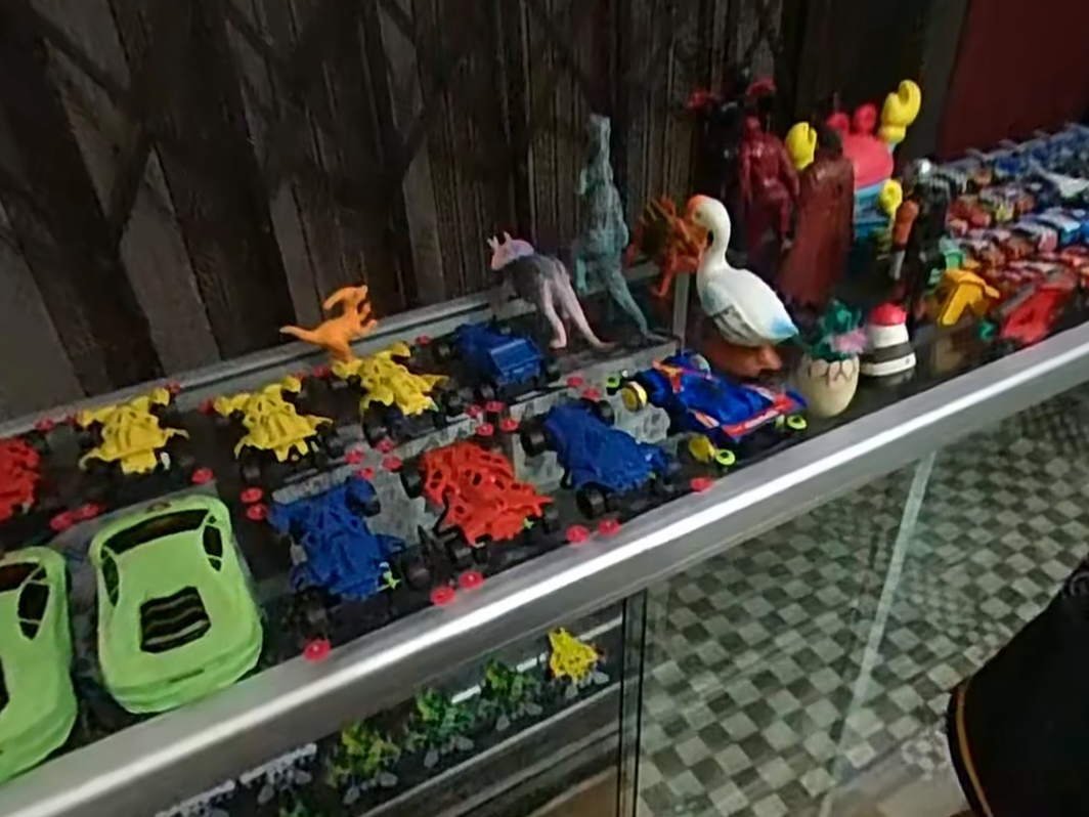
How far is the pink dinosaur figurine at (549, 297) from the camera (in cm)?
74.9
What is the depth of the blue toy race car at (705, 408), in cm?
61.5
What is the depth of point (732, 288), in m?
0.631
